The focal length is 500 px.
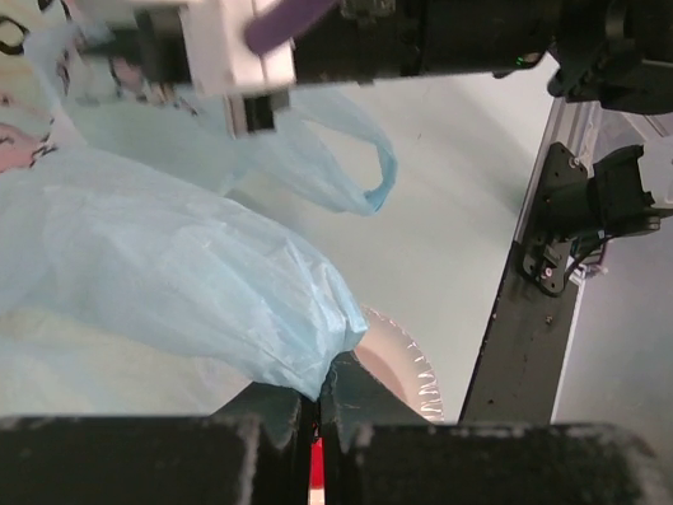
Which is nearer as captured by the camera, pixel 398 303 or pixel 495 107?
pixel 398 303

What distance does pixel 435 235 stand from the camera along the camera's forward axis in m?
0.519

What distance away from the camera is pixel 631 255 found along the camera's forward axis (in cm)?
69.2

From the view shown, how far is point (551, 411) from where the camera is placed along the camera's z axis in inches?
21.67

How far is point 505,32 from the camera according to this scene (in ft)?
0.591

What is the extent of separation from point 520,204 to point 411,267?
0.637ft

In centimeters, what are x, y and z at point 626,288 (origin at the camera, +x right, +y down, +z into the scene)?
(39.0, 4.8, 67.1)

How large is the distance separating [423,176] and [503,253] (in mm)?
134

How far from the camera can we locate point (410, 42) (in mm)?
183

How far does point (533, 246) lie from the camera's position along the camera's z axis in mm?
581

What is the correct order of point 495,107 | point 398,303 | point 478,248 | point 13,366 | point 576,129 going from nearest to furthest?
point 13,366 → point 398,303 → point 478,248 → point 495,107 → point 576,129

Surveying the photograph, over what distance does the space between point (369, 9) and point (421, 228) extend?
1.150 ft

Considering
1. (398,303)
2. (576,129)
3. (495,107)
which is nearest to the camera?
(398,303)

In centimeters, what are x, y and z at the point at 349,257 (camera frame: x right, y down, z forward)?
(1.1, 0.4, 45.7)

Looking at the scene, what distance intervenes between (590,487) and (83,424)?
3.4 cm

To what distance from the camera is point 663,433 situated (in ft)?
2.138

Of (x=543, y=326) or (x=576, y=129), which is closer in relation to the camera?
(x=543, y=326)

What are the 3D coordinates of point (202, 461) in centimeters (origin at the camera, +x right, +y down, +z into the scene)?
(-0.9, 1.4, 3.2)

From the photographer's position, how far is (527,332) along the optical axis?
0.556m

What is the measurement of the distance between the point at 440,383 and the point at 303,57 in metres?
0.375

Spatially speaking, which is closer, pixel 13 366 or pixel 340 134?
pixel 13 366

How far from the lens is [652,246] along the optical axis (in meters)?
0.723

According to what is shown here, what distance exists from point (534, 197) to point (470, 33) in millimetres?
470
